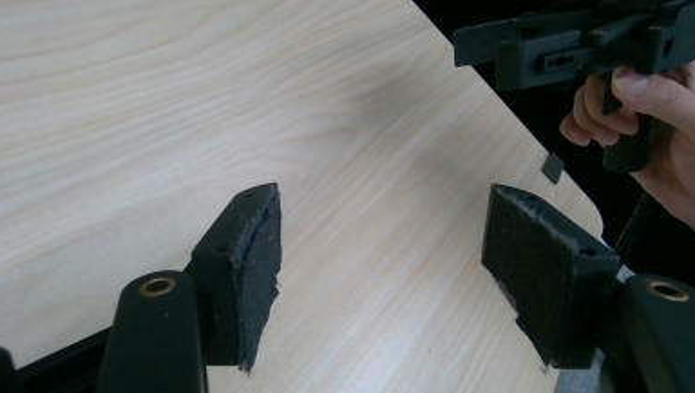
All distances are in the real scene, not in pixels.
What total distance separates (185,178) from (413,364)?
17.0 centimetres

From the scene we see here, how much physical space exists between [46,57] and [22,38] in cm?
1.5

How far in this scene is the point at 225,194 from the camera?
22.5 centimetres

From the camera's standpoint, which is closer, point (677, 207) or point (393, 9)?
point (677, 207)

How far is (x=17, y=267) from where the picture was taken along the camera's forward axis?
16.5 cm

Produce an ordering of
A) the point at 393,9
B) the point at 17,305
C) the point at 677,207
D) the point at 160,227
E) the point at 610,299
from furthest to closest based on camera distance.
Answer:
the point at 393,9 → the point at 677,207 → the point at 160,227 → the point at 17,305 → the point at 610,299

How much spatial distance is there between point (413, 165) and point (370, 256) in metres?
0.094

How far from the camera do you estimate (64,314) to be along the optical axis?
0.166m

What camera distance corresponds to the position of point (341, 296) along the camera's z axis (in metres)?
0.231

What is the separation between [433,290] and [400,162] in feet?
0.331

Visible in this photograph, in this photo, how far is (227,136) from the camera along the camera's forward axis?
9.55 inches

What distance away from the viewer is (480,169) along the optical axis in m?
0.354

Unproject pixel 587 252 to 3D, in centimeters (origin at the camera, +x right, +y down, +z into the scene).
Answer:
(4.3, 1.0, 7.0)

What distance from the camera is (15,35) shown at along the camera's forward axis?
20.8 centimetres

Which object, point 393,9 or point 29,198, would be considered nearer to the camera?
point 29,198

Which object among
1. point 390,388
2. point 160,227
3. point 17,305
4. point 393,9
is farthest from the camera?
point 393,9

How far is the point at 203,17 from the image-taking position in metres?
0.277

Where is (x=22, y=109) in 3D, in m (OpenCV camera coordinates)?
(-0.161, -0.043, 0.193)

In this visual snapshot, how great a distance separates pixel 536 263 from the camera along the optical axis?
0.260ft

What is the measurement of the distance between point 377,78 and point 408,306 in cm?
19.6

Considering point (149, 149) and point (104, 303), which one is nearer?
point (104, 303)

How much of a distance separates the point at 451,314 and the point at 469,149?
16.0 cm

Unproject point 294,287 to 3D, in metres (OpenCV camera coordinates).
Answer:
(-0.030, 0.050, 0.220)
